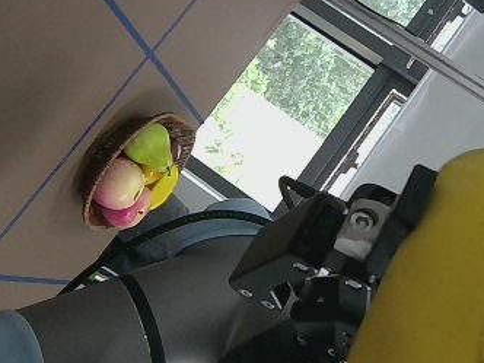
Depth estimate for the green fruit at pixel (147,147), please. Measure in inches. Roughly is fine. 42in
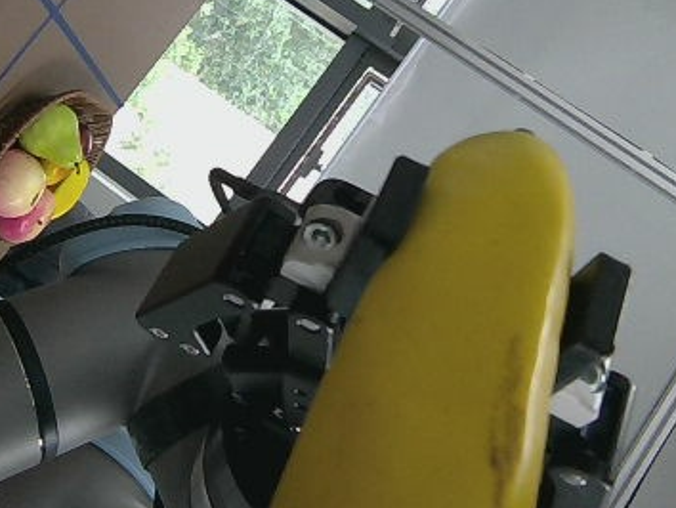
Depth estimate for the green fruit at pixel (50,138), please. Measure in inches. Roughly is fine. 42in
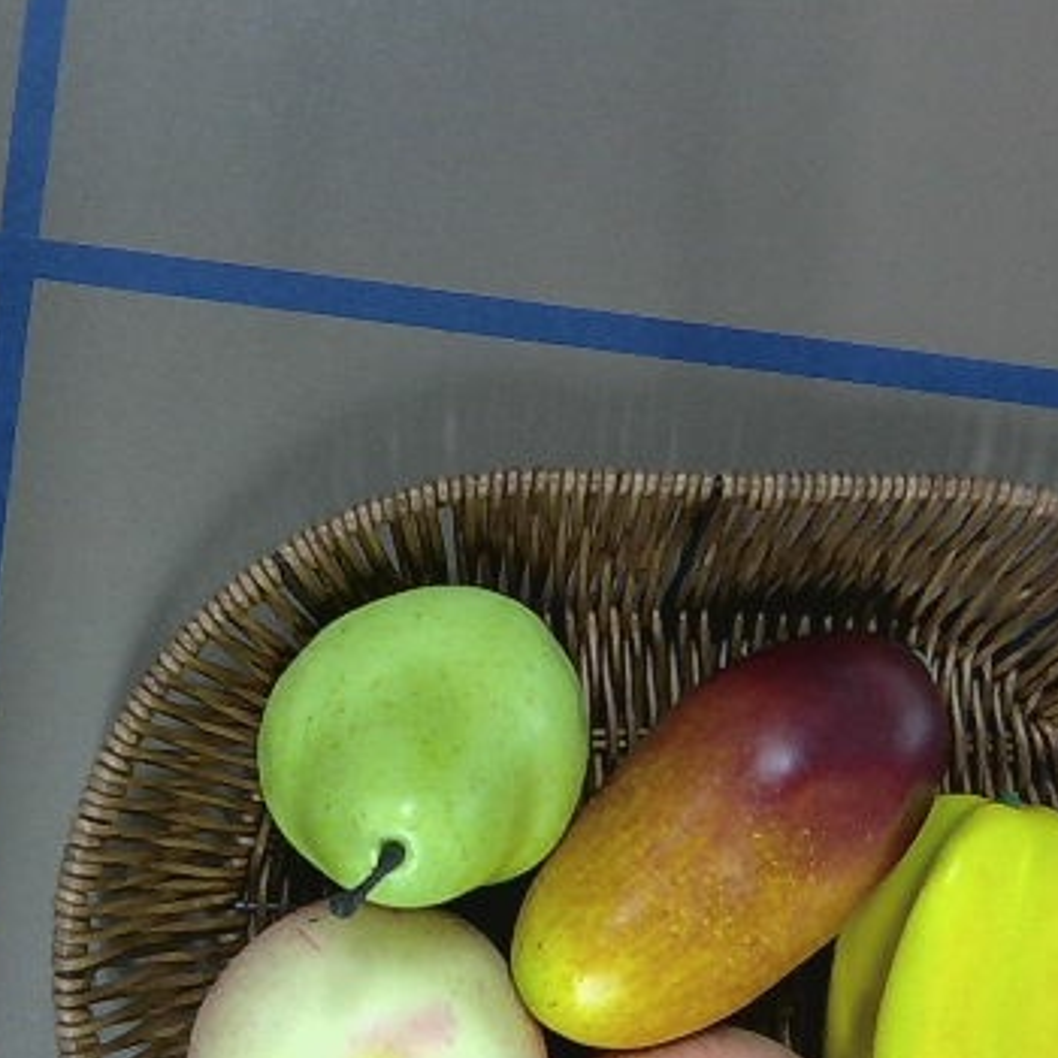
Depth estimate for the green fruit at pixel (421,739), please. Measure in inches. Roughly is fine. 11in
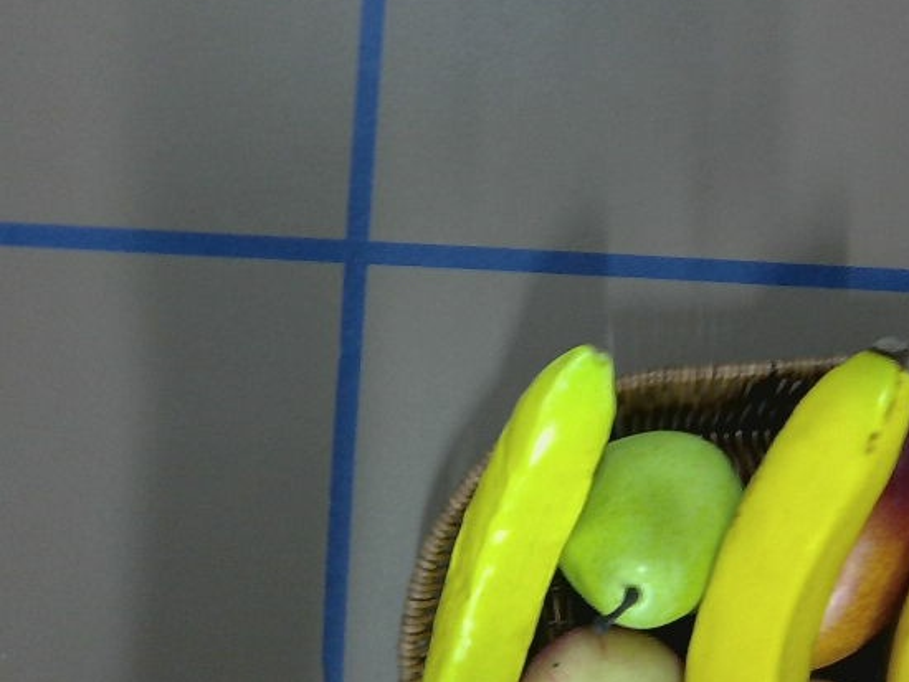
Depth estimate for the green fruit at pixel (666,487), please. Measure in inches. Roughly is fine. 10in
